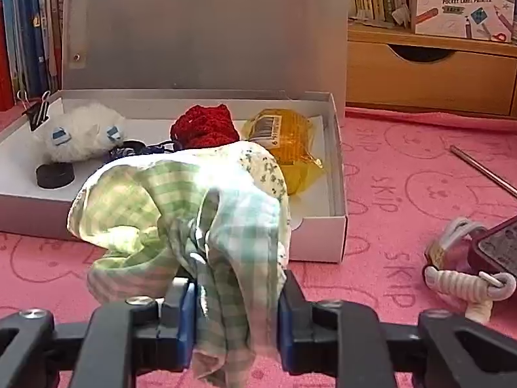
how wide the white fluffy toy located at column 88, row 131 is? No need to be exact.
5 cm.
How far off is the yellow packet from whoever took this picture? No need to be exact.
36 cm.
Estimate, in the real 3D scene, the distance from the white fluffy toy located at column 88, row 131 to the yellow packet located at column 281, row 131. No need to be exact.
16 cm.
